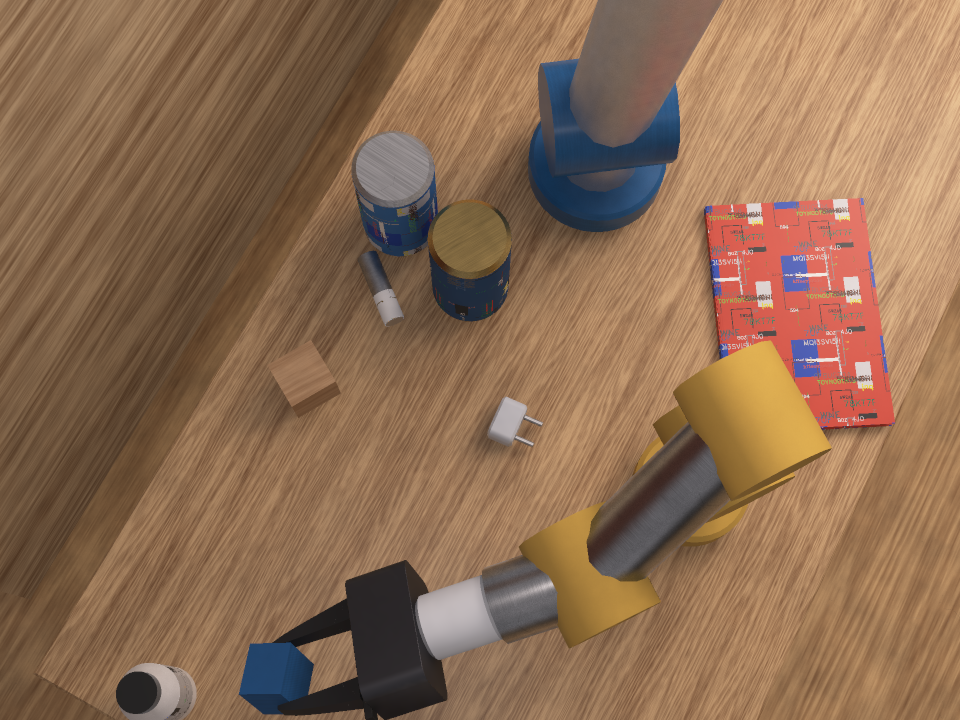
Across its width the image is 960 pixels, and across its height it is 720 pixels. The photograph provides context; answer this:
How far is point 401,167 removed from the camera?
1038mm

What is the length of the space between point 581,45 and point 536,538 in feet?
1.688

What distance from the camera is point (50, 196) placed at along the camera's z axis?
4.278 feet

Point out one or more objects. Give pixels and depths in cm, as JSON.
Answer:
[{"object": "charger", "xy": [510, 423], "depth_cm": 108.7}, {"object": "can", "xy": [395, 191], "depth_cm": 103.3}]

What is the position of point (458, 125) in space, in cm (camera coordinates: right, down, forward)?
(-1.9, -21.1, 118.1)

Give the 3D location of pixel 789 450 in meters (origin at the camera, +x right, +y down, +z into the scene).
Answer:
(0.189, 0.055, 0.799)

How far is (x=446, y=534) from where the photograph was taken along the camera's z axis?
1083 mm

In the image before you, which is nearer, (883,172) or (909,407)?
(883,172)

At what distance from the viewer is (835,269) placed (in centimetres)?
113.5

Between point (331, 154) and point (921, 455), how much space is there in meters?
0.957

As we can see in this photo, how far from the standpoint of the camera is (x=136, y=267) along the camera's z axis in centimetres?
158.2

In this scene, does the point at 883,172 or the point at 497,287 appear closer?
the point at 497,287

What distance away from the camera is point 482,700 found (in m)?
1.048

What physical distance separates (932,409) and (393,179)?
3.625 feet

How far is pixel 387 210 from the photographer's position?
1.040 meters

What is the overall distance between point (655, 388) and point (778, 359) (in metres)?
0.290

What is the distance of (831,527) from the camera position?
1.086 metres

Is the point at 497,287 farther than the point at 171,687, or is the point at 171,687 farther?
the point at 497,287
